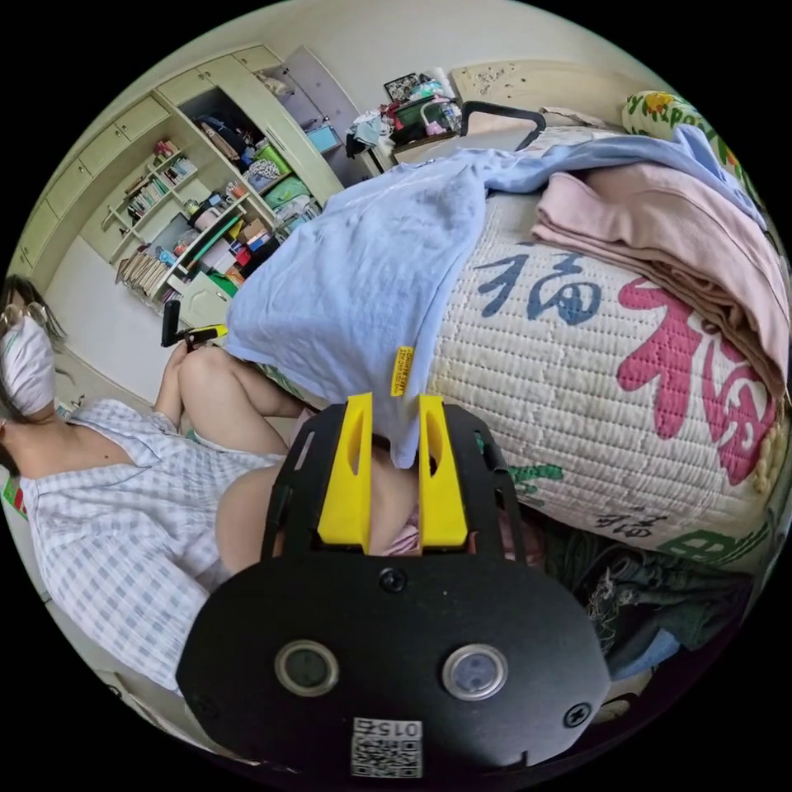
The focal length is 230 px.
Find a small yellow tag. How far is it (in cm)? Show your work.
Pixel: (403, 364)
Opposite edges: (396, 396), (406, 347)
Apparent span = √((406 - 396)² + (396 - 347)²) = 50 px
Actual span ≈ 3.8 cm
Distance from the camera = focal length × actual span / apparent span = 230 × 3.8 / 50 = 17.5 cm
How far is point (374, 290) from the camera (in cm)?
20.4
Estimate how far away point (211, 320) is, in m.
1.511
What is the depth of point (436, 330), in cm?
17.2
